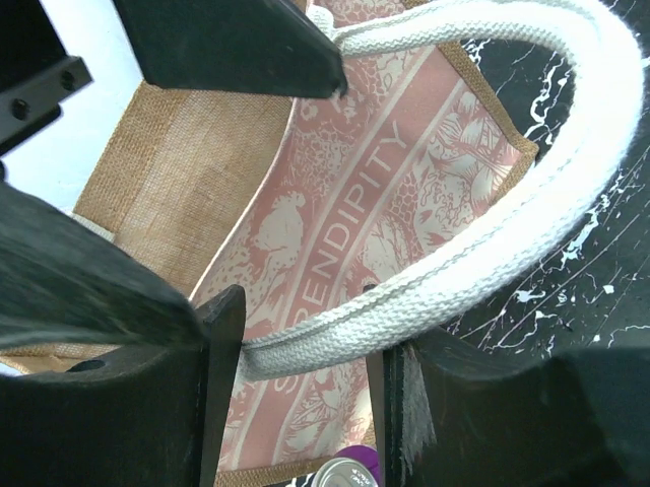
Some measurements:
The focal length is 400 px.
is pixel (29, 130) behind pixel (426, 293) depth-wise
Yes
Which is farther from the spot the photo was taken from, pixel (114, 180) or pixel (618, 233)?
pixel (618, 233)
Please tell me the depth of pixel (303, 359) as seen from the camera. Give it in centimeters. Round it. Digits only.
10
